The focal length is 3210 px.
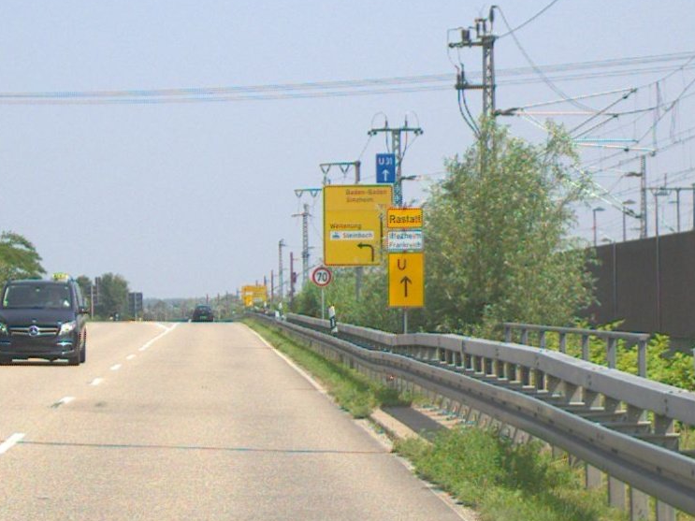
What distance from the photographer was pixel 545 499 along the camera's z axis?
22326 mm

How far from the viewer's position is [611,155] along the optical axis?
6636 cm

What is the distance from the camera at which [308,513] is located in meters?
23.0

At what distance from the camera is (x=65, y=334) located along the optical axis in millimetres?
69317

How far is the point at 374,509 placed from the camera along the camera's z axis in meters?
23.6

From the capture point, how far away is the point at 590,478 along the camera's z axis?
2469 cm

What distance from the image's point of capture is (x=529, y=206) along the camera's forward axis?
6635 centimetres

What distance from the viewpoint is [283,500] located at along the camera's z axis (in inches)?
955

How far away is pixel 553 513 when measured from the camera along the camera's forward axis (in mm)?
20823
